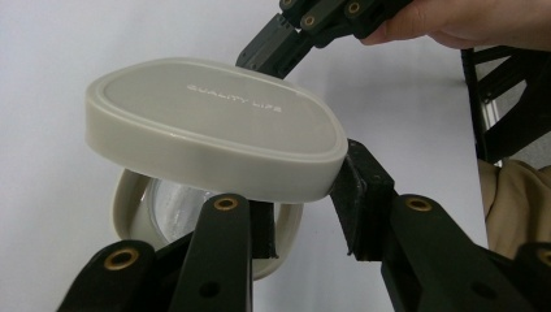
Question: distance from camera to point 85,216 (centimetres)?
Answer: Depth: 19.4 cm.

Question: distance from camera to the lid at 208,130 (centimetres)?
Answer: Depth: 8.4 cm.

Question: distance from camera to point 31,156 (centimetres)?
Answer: Depth: 20.3 cm.

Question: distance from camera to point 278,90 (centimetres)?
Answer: Depth: 12.3 cm.

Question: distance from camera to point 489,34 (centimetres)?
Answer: Depth: 16.8 cm.

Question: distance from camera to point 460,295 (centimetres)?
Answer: Depth: 4.7 cm.

